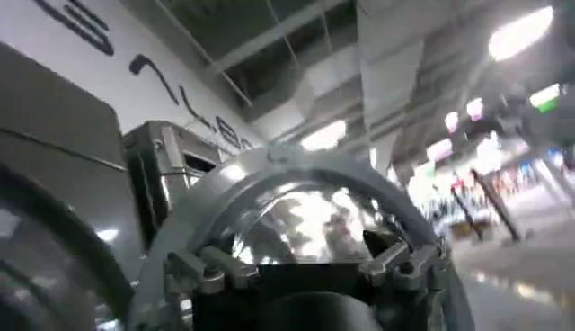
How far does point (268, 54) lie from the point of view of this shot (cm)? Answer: About 522.3cm.
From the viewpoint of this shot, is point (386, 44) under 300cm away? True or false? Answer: False
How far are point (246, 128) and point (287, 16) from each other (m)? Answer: Roughly 1.934m.
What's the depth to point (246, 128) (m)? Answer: Around 5.248m.
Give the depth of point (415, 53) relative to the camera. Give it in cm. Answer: Depth: 503.1cm.
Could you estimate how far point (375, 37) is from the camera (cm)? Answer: Somewhere near 437.5cm.
